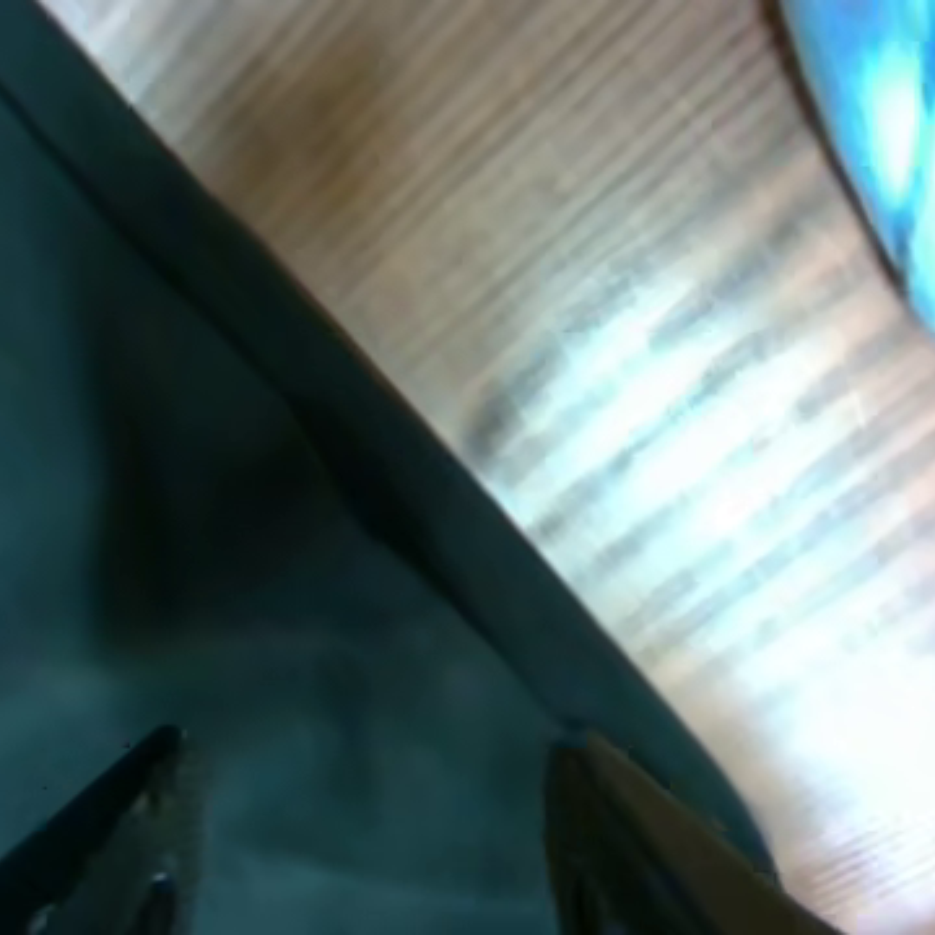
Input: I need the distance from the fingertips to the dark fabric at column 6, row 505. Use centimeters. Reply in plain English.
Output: The gap is 6.6 centimeters.
